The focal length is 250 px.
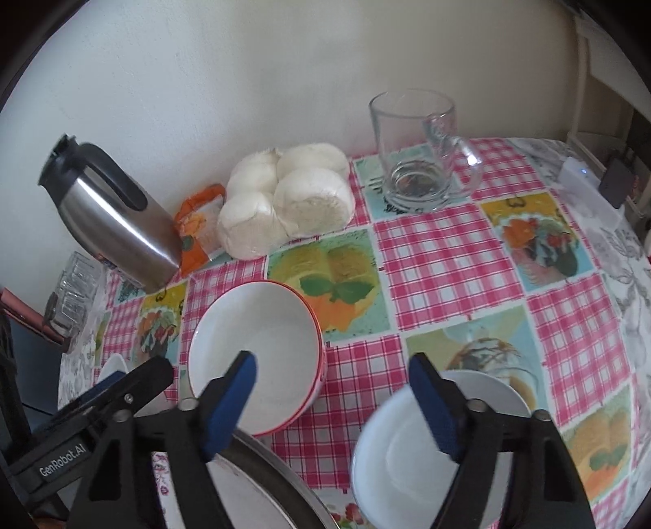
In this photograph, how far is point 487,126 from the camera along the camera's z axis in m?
0.30

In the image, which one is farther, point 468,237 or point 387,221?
point 387,221

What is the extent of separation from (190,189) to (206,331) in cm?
31.4

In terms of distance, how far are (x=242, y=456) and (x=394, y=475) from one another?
0.10 metres

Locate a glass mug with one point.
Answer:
[414, 162]

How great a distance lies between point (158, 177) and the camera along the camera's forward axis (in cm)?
33.0

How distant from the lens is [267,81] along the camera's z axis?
0.24 m

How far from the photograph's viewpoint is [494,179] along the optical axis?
23.8cm

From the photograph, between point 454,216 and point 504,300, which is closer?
point 504,300

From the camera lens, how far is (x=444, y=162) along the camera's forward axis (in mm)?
189

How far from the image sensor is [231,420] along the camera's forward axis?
81mm

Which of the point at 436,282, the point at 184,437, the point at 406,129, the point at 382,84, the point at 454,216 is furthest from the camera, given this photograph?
the point at 382,84

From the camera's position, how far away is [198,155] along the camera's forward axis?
31.9cm

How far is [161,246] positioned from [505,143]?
1.725 ft

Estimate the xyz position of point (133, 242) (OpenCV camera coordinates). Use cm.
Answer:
(-26.2, -6.0, 25.4)

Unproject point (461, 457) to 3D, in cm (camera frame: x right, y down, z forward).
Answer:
(4.0, 5.2, 5.5)

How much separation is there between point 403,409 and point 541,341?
139 millimetres

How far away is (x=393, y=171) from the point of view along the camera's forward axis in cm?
22.3
